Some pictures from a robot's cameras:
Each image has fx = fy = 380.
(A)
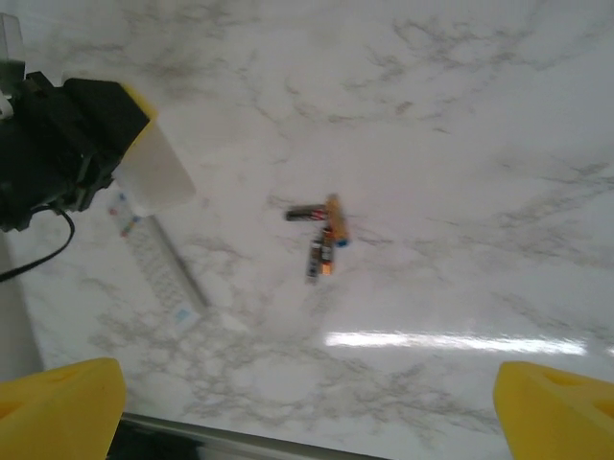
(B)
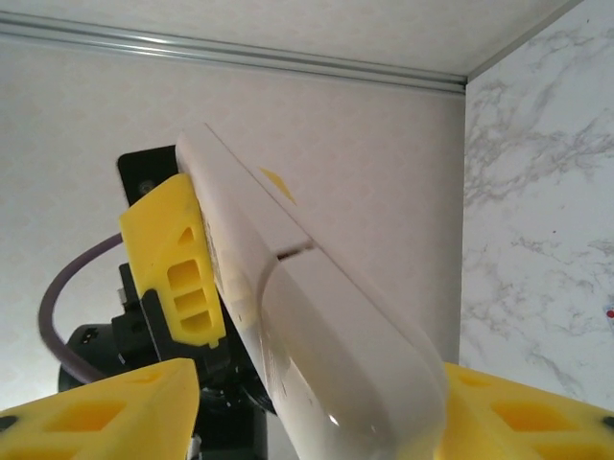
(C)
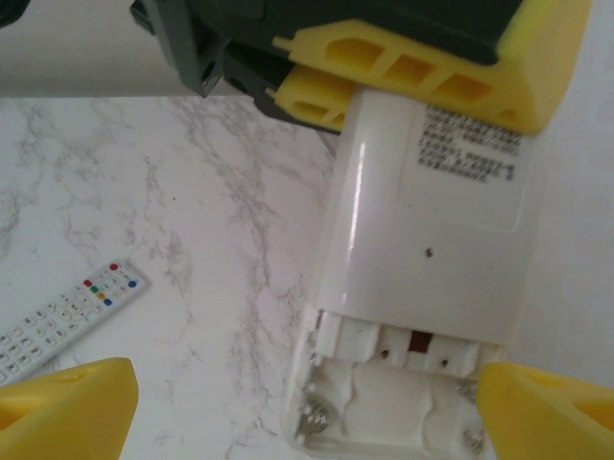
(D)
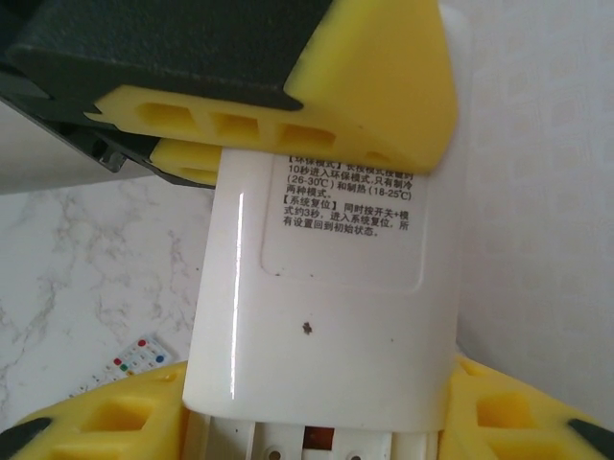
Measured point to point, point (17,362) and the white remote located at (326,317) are 19.3 inches apart.
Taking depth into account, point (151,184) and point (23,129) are 7.8 inches apart.
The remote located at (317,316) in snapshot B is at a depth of 2.4 inches.
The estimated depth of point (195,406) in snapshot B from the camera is 3.6 inches.
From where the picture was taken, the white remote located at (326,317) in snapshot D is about 2.8 inches away.
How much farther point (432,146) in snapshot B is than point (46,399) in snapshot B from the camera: 29.5 inches.
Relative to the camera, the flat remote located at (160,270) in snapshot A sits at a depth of 16.8 inches.
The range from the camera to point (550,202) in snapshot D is 16.9 inches.
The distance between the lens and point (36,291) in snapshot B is 26.1 inches.
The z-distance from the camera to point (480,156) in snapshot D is 19.5 inches.
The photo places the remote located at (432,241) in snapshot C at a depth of 3.3 inches.
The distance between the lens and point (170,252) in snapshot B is 4.8 inches.
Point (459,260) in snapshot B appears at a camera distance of 32.2 inches.
